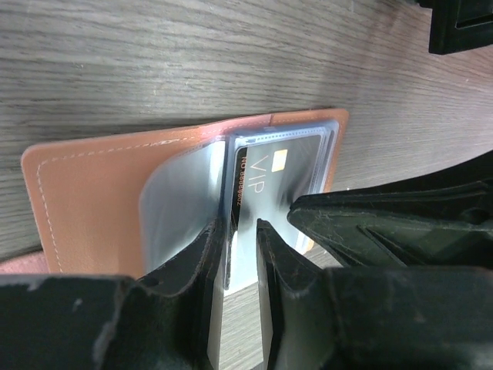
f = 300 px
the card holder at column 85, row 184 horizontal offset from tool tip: left 0.053 meters
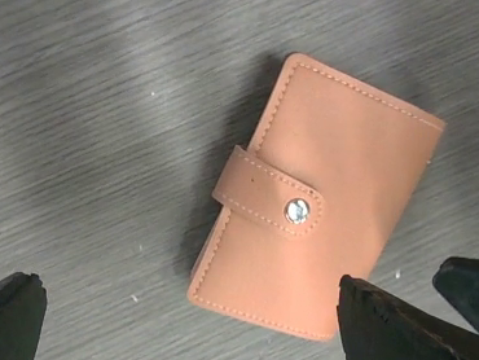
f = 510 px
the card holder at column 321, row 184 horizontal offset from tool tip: right 0.050 meters
